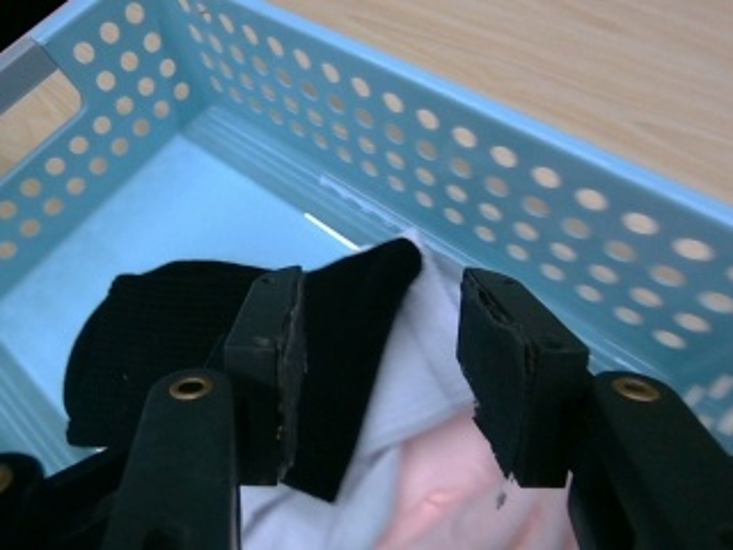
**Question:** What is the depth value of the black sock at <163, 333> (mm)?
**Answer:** The depth is 196mm.

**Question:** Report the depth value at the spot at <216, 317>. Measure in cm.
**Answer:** Around 19.7cm.

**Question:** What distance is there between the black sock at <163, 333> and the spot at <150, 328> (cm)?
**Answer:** It's about 0.7cm.

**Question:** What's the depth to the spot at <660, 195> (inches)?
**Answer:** It's roughly 5.4in from the lens.

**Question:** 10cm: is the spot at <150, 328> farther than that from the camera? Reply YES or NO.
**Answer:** YES

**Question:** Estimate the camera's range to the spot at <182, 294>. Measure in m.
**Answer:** Estimated at 0.203m.

